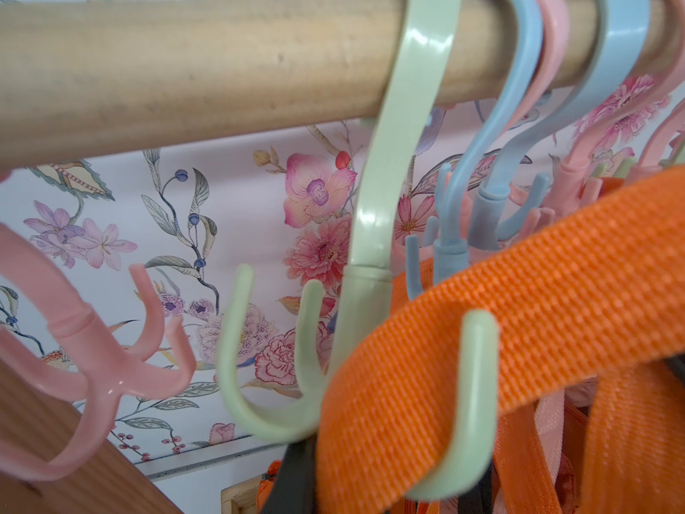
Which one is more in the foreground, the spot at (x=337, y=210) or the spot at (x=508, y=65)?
spot at (x=508, y=65)
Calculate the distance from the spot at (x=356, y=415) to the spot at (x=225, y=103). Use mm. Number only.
70
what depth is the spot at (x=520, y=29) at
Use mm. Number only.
72
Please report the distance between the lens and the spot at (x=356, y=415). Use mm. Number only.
62
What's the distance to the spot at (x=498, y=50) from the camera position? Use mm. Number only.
75
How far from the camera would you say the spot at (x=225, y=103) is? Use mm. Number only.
62
